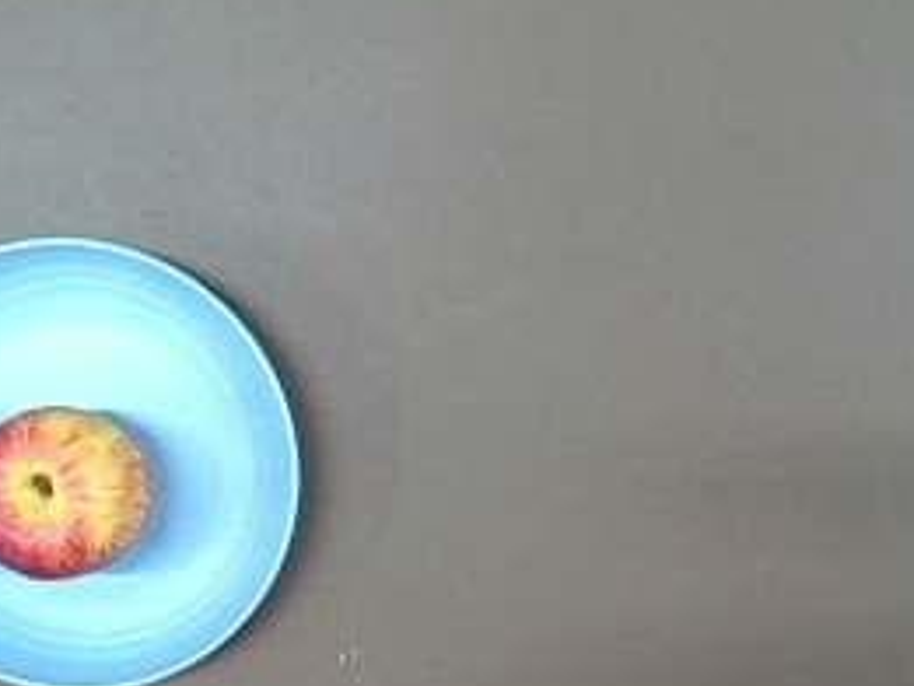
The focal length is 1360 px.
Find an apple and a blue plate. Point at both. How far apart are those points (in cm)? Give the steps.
Apple: pixel (57, 477), depth ≈ 54.9 cm
Blue plate: pixel (89, 323), depth ≈ 59.5 cm
Gap across the image ≈ 6.9 cm
Depth gap = 59.5 − 54.9 = 4.6 cm
Total distance = √(gap across the image² + depth gap²) = √(6.9² + 4.6²) = 8.3 cm
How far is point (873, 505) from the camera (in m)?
0.622
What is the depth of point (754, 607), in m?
0.629
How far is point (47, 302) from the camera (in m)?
0.591
